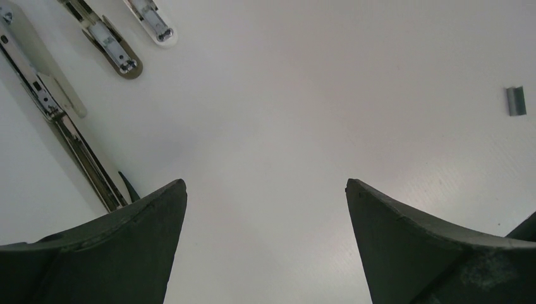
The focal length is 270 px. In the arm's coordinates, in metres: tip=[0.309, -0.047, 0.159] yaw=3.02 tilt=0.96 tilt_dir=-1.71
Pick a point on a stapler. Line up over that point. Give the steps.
Stapler: pixel (23, 49)
Where the gripper would land: (263, 181)
Error right in the image ≈ -0.252 m
Error up in the image ≈ 0.138 m
Image right, in the arm's axes = (cos(yaw), sin(yaw)) = (cos(3.02), sin(3.02)) = (-0.993, 0.121)
Image up, in the arm's axes = (-sin(yaw), cos(yaw)) = (-0.121, -0.993)
Move = error right × image right + error up × image up = -0.252 × (-0.993, 0.121) + 0.138 × (-0.121, -0.993) = (0.234, -0.168) m
New position = tip + move = (0.309, -0.047) + (0.234, -0.168) = (0.543, -0.215) m
Length of the move = √(0.234² + (-0.168)²) = 0.288 m
Already lined up (within 0.02 m)? 0.288 ≥ 0.02, so no
